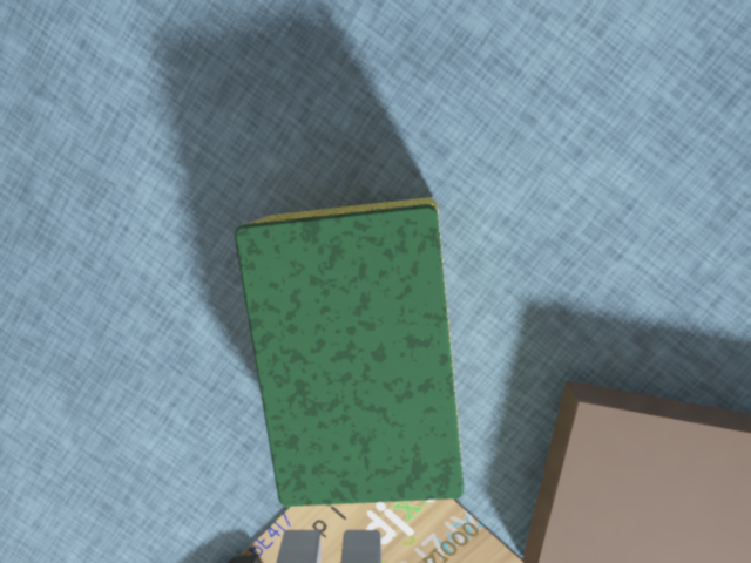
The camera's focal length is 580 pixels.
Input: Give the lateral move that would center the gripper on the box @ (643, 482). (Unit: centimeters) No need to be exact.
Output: Best guess: 11 centimeters to the right.
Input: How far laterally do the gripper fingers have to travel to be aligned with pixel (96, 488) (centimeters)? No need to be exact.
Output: Best guess: 12 centimeters to the left.
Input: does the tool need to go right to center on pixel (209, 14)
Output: nope
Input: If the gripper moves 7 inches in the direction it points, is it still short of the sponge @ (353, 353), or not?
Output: nope
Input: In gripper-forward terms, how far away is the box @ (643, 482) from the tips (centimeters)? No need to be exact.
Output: 9 centimeters more.
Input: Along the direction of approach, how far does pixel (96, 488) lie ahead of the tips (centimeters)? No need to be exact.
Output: 13 centimeters ahead.
